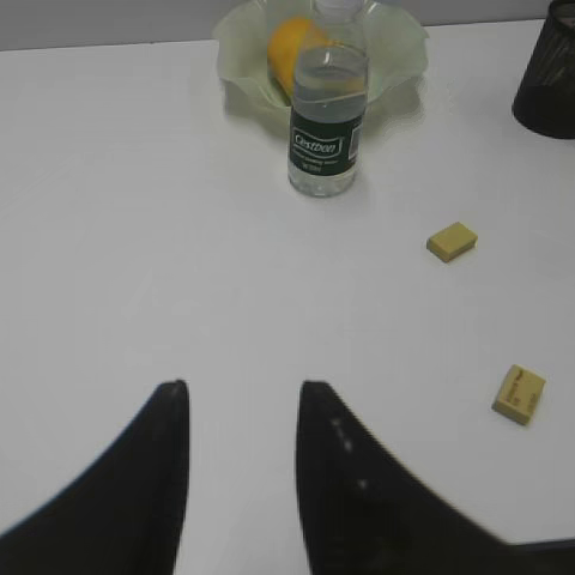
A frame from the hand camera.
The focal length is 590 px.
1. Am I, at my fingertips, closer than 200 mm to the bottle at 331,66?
nope
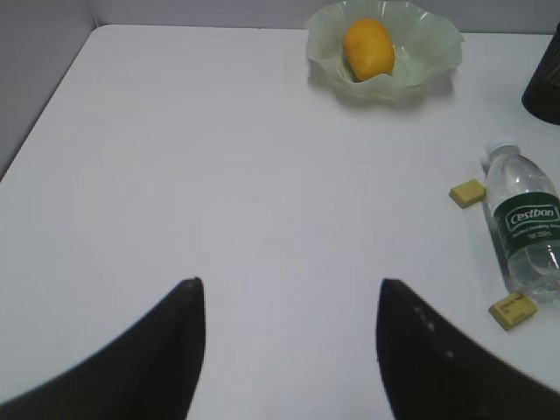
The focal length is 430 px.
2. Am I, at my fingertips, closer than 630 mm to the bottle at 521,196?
yep
